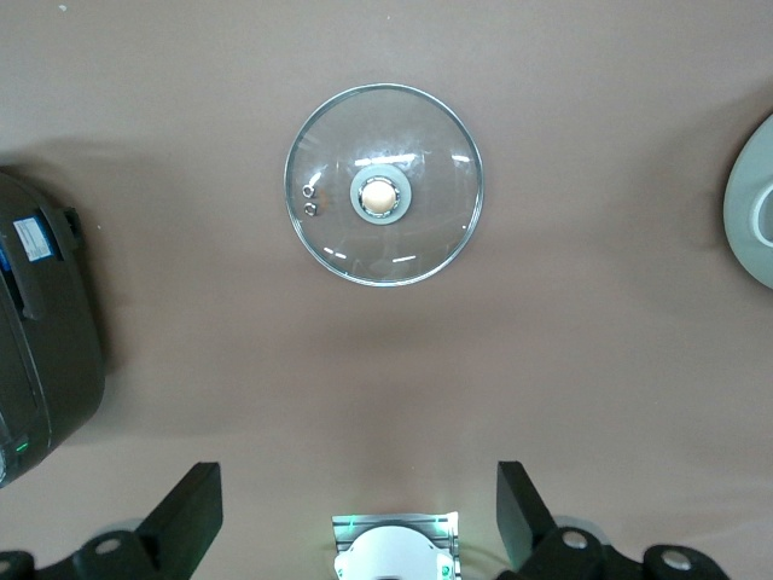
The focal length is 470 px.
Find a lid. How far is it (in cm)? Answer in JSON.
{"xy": [384, 169], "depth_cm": 54.6}
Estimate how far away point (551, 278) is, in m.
0.587
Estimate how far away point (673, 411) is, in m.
0.636
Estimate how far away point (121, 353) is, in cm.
64.2
